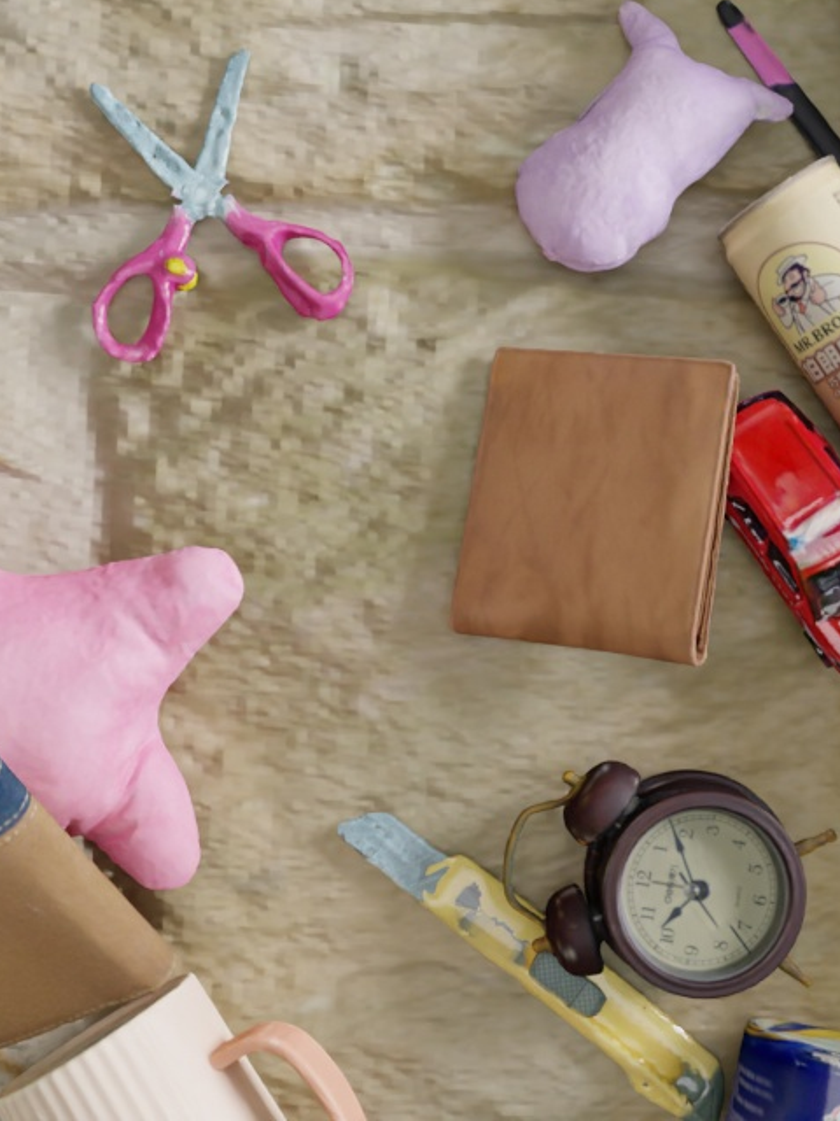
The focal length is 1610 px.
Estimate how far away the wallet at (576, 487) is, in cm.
61.1
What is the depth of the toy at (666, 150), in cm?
63.0
